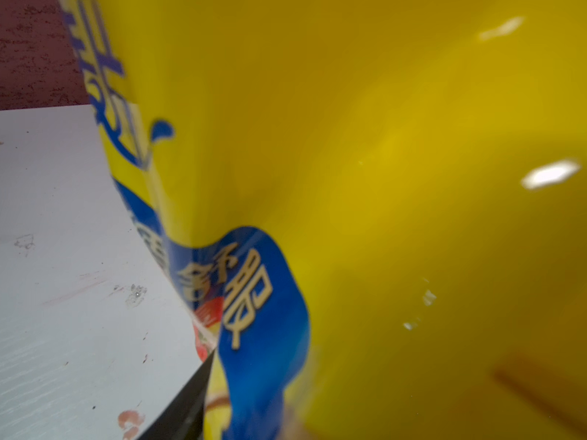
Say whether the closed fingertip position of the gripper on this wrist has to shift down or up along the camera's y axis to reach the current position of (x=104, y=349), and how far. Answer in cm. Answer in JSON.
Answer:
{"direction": "down", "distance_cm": 2.1}

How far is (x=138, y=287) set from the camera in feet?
0.587

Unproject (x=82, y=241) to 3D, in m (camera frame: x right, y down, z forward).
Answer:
(-0.171, 0.016, 0.207)

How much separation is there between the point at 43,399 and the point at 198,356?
0.074 metres

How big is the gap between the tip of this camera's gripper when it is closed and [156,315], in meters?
0.116

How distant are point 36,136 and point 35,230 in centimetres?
19.8

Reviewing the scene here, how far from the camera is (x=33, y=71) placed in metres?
0.407

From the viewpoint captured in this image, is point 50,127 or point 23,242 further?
point 50,127

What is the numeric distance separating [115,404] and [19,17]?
1.757 feet

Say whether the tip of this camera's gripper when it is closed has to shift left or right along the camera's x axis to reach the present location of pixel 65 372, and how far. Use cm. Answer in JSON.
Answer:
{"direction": "left", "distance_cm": 12.8}

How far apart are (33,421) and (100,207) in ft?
0.533

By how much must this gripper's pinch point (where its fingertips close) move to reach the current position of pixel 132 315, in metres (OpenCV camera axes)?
(-0.108, 0.008, 0.069)

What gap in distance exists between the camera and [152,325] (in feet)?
0.526

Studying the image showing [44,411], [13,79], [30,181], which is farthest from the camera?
[13,79]

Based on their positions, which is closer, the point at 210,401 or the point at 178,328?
the point at 210,401

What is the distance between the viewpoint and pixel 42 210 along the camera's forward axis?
23.1 cm

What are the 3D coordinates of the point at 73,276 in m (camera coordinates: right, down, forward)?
(-0.157, 0.038, 0.184)

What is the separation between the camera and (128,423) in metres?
0.125

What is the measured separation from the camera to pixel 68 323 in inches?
6.27

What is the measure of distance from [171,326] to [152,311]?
19 mm

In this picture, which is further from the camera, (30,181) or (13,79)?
(13,79)

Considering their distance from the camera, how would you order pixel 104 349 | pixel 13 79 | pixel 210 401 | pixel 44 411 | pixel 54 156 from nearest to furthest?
pixel 210 401 < pixel 44 411 < pixel 104 349 < pixel 54 156 < pixel 13 79

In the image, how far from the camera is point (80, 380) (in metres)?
0.137

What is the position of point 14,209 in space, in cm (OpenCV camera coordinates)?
(-24.9, -0.9, 23.0)

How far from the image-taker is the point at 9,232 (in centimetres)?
21.0

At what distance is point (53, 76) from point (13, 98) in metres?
0.064

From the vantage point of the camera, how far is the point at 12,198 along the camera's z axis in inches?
9.48
